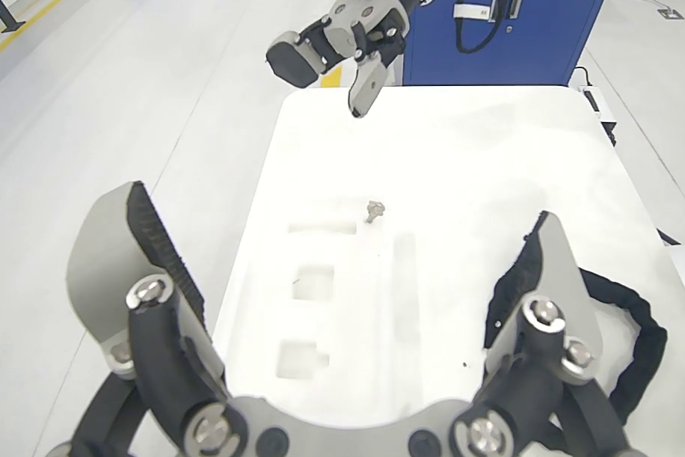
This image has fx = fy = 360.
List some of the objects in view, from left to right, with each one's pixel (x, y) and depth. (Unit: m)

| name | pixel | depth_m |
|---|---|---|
| small metal part | [152, 289] | 0.080 |
| black fabric strap | [650, 343] | 0.379 |

